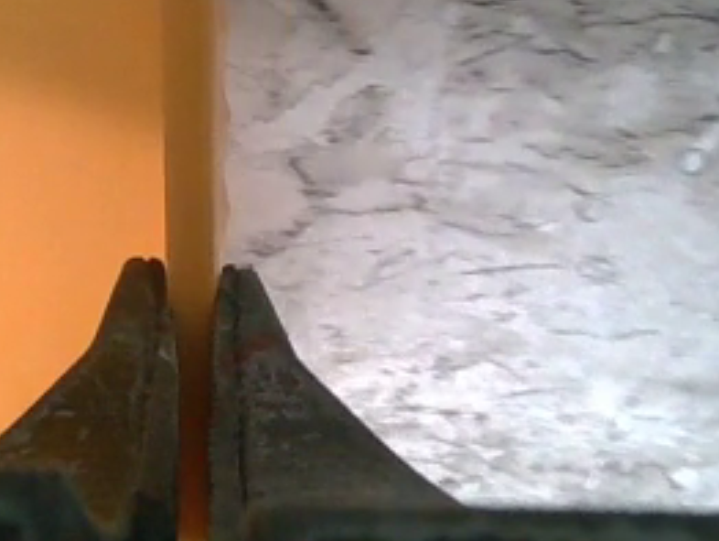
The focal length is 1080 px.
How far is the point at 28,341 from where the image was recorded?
0.732 ft

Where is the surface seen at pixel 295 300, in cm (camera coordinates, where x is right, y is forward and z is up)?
(-1.4, 22.1, -0.6)

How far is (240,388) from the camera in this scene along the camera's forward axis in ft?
0.326

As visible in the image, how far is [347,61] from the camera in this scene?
204 mm

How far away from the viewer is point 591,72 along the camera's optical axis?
20.6cm

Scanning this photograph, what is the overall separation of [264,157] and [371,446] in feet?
0.418

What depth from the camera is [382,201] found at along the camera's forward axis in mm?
214

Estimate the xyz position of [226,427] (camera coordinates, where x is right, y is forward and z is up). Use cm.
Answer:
(-1.1, 9.2, -1.3)

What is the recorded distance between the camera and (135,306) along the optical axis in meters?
0.123

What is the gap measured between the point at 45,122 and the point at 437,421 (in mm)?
101

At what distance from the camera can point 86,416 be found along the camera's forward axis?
0.091 m

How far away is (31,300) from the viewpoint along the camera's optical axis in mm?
220

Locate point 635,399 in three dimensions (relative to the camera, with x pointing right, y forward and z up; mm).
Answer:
(55, 229, -25)

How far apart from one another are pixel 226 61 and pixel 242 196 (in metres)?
0.027

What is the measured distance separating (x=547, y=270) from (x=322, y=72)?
0.195 ft

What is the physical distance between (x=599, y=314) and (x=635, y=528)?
190 millimetres

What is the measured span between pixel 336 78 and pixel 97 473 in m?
0.137

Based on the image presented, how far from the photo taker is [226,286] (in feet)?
0.424
